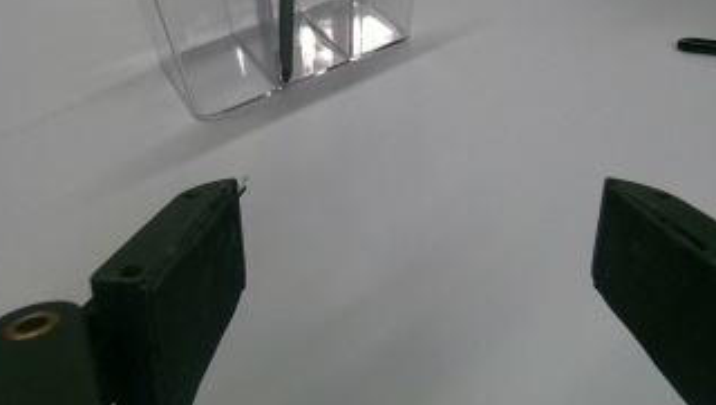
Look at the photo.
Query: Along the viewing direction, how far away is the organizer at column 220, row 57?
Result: 206 mm
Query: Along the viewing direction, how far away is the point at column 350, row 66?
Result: 254 mm
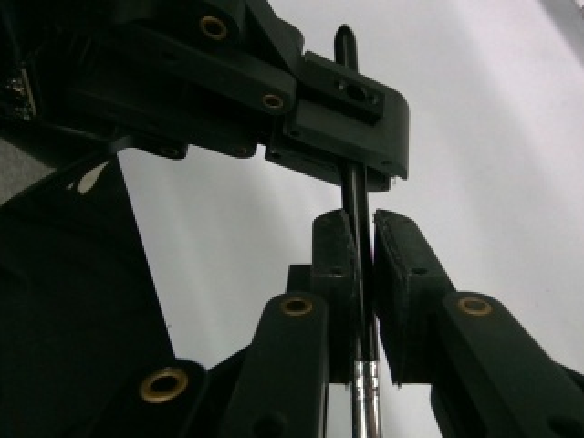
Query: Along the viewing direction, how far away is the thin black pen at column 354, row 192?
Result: 96 mm
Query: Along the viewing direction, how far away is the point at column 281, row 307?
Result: 74 mm
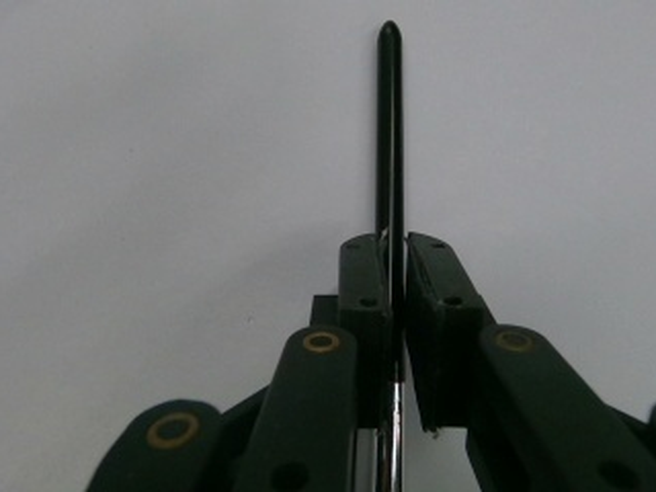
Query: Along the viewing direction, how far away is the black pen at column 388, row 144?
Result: 122 mm
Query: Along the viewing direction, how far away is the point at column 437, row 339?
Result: 74 mm
